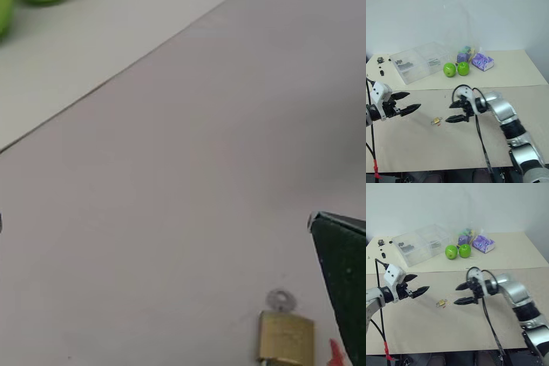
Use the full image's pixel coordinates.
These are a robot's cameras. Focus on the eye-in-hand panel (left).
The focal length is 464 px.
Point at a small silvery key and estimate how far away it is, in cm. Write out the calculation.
Location: (278, 298)
Edges: (265, 300), (295, 300)
Size in the image = 295 − 265 = 30 px
Physical size ≈ 1.3 cm
Distance = focal length × physical size / size in the image = 464 × 1.3 / 30 = 20.1 cm
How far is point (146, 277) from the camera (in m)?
0.215
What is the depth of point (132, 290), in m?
0.211
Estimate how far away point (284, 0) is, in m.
0.350
